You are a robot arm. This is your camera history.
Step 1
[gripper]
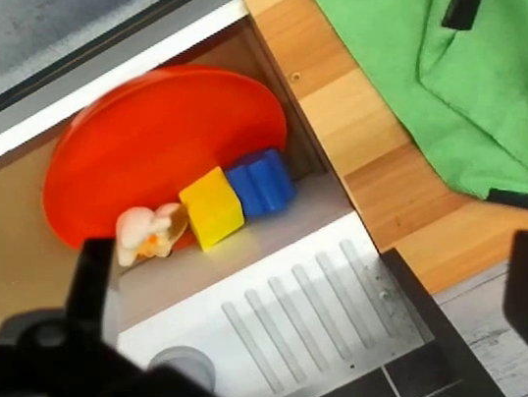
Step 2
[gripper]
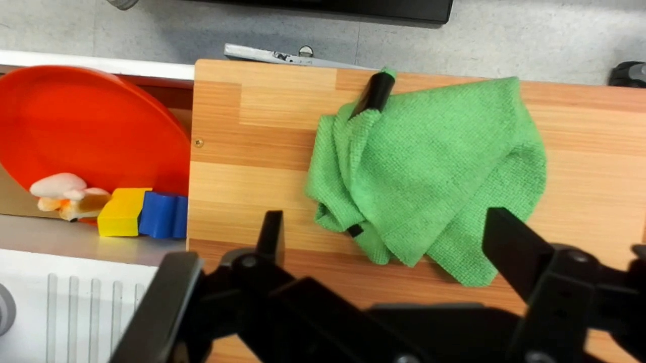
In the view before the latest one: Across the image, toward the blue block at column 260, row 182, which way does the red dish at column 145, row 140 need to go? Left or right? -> right
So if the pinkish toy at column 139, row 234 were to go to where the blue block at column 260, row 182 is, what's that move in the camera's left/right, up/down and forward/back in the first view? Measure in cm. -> right by 8.9 centimetres, up by 3.9 centimetres, back by 0.7 centimetres
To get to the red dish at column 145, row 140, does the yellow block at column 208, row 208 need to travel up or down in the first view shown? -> up
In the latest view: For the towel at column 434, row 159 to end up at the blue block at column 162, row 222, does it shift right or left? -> left
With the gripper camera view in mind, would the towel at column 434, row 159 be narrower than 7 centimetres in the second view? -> no
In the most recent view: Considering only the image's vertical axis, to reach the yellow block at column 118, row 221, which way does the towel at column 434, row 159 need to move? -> down
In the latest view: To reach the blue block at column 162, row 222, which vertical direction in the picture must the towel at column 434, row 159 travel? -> down
